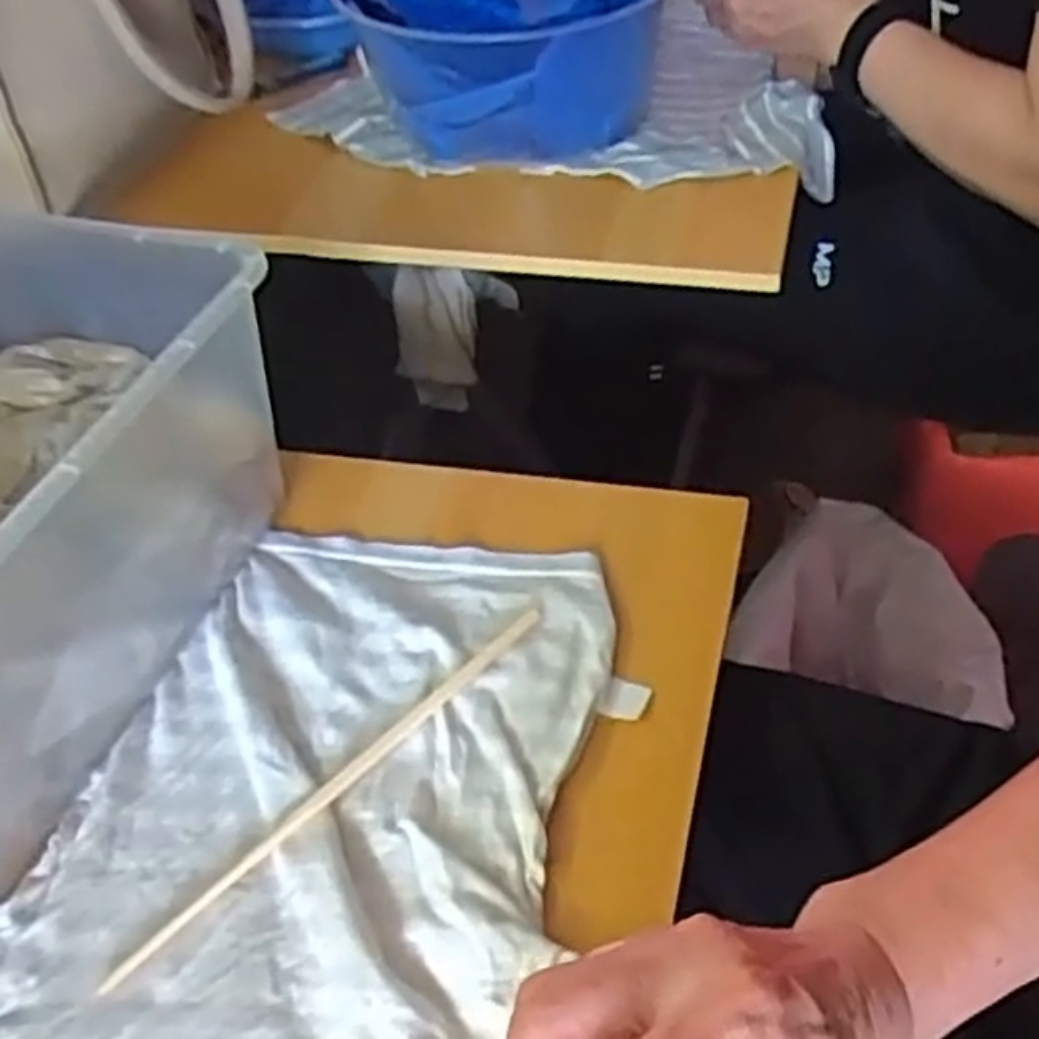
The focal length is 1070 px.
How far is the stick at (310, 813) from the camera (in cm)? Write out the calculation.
Endpoints: (99, 987), (540, 611)
Actual span ≈ 24.7 cm
Span in pixels = √((540 − 99)² + (987 − 611)²) = 580 px
Depth = focal length × actual span / span in pixels = 1070 × 24.7 / 580 = 45.6 cm
